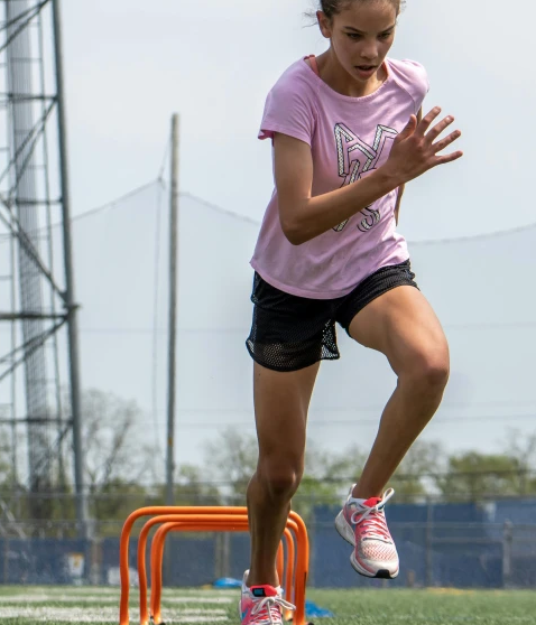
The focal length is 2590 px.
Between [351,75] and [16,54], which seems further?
[16,54]

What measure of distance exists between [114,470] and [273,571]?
42.7m

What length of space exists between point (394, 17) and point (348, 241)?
2.57ft

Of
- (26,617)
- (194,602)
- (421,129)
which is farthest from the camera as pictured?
(194,602)

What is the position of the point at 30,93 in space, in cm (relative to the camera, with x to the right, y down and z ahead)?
(-327, -302, 3561)

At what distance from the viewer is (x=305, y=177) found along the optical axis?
22.8 feet

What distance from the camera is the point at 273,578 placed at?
7.93 m

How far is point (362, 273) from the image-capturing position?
7334 mm

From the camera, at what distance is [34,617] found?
37.4ft

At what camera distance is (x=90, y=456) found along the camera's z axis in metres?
52.1

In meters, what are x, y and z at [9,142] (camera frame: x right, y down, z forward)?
(-3.56, -2.34, 35.59)

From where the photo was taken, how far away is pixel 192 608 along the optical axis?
14347mm

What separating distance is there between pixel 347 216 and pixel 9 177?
2867cm

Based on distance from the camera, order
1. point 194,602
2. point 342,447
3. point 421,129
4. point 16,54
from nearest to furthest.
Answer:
point 421,129 → point 194,602 → point 16,54 → point 342,447

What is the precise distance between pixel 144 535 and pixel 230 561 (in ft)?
84.8

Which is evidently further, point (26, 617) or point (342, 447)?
point (342, 447)

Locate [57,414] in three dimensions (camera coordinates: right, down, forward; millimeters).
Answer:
(-3063, 1495, 37718)

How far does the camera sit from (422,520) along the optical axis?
4199 centimetres

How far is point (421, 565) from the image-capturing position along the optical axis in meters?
37.8

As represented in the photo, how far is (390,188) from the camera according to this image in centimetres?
661

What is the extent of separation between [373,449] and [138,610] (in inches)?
249

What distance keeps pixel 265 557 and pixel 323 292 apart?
3.25 ft

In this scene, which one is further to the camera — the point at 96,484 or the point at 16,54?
the point at 96,484
